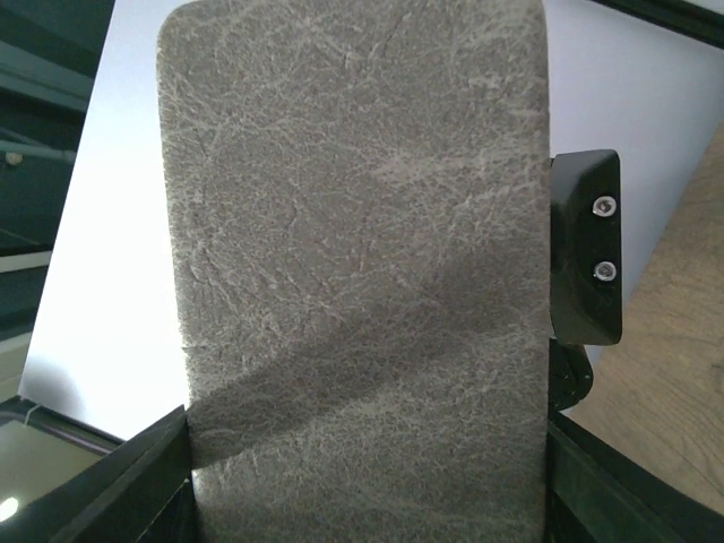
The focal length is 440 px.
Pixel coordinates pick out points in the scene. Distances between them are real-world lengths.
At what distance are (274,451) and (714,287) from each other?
0.592m

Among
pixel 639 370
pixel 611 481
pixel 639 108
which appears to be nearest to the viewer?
pixel 611 481

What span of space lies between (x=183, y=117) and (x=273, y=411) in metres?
0.053

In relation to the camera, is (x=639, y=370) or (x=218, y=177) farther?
(x=639, y=370)

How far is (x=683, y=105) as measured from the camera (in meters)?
0.665

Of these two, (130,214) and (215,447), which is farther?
(130,214)

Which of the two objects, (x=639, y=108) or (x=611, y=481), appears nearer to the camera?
(x=611, y=481)

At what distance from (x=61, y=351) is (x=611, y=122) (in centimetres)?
98.8

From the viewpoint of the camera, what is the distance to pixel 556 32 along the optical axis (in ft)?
2.182

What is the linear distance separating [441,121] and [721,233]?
614 millimetres

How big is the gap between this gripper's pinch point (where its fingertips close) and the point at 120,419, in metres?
0.830

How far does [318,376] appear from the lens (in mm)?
78

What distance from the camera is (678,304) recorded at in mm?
544

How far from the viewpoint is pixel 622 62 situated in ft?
2.178

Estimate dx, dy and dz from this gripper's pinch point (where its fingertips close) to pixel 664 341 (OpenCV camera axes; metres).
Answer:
(0.377, 0.052, 0.448)

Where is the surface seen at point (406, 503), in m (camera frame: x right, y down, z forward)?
(0.009, 0.043, 0.081)

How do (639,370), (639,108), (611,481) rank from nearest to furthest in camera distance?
(611,481), (639,370), (639,108)

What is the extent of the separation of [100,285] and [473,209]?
31.98 inches

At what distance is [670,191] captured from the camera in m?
0.683

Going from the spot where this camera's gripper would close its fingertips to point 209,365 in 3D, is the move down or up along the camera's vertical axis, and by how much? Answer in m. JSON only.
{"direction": "up", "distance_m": 0.018}

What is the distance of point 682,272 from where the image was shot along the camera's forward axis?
560 mm

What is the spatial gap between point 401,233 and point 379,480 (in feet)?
0.148

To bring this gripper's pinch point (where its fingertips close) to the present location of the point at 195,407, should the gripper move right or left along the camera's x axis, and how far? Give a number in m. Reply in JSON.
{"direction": "left", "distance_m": 0.031}

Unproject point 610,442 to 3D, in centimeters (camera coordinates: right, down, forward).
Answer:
(32.5, 22.3, 56.8)

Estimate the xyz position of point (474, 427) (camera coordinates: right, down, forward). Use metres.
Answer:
(0.020, 0.028, 0.078)

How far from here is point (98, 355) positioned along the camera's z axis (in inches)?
29.88

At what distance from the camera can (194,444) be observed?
8.1 cm
